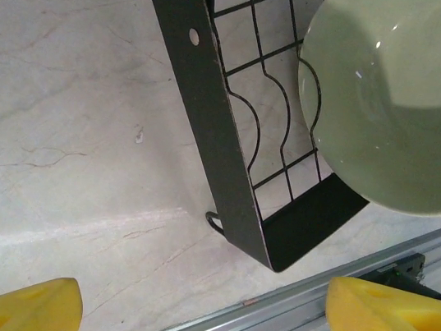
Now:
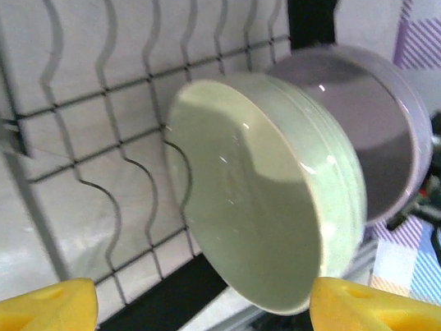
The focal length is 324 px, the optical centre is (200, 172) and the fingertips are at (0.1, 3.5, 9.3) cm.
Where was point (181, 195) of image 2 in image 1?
[311, 117]
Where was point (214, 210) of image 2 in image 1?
[348, 130]
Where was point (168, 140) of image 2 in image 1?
[302, 56]
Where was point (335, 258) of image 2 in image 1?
out of view
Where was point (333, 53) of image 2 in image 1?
out of view
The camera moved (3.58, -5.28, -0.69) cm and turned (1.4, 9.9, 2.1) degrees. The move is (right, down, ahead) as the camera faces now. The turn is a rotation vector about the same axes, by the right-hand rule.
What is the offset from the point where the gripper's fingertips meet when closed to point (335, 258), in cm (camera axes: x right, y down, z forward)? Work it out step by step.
Match in image 1: out of view, so can't triangulate
Depth ≈ 15.9 cm
Right of the camera = (x - centre x) × depth / focal length = (335 - 200) × 15.9 / 324 = 6.6 cm
Down from the camera = (y - centre y) × depth / focal length = (258 - 172) × 15.9 / 324 = 4.2 cm
From the fingertips = (right, down, depth) - fingertips = (6.6, 4.2, 15.9) - (0.1, 3.5, 9.3) = (6.5, 0.7, 6.6) cm
Between the fingers? no
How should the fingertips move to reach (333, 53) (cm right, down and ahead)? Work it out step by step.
Match in image 1: out of view, so can't triangulate
Depth ≈ 23.3 cm
Right of the camera = (x - centre x) × depth / focal length = (333 - 200) × 23.3 / 324 = 9.6 cm
Down from the camera = (y - centre y) × depth / focal length = (53 - 172) × 23.3 / 324 = -8.6 cm
From the fingertips = (right, down, depth) - fingertips = (9.6, -8.6, 23.3) - (0.1, 3.5, 9.3) = (9.5, -12.1, 14.0) cm
Between the fingers? no
